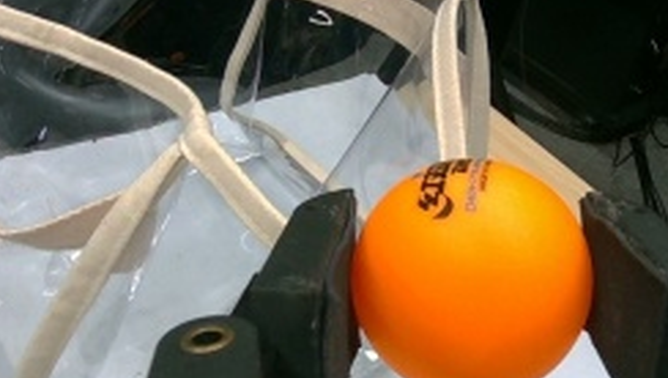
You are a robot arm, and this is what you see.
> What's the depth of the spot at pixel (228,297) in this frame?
About 36.3 cm.
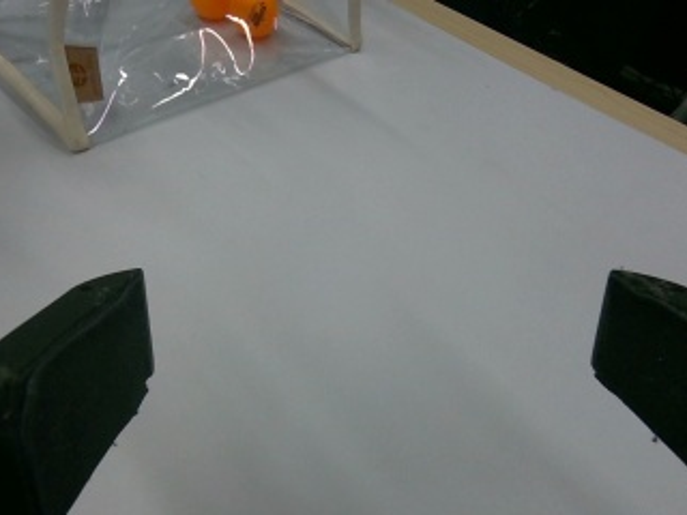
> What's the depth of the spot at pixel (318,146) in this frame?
About 30.9 cm.
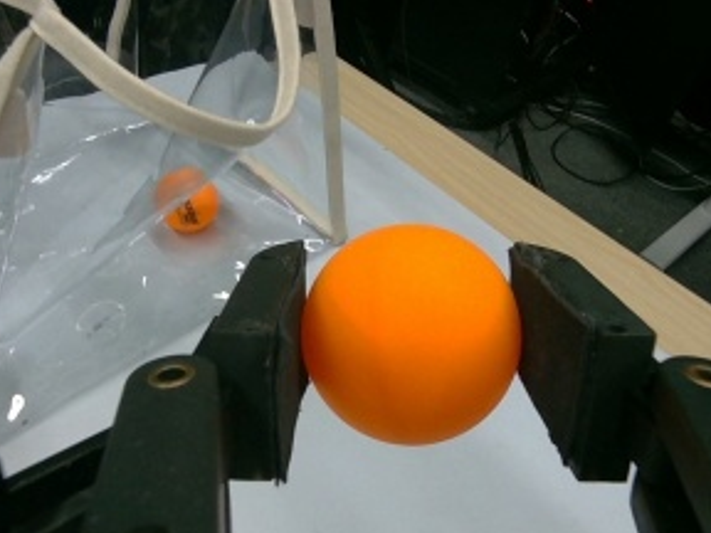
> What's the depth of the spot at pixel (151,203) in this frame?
About 25.2 cm.
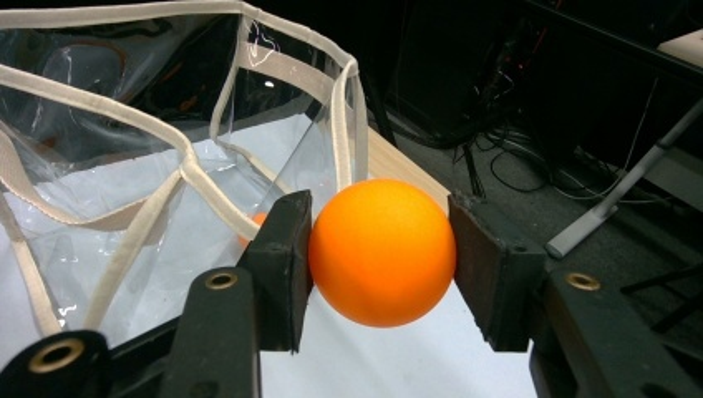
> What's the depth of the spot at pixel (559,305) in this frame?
About 6.4 cm.
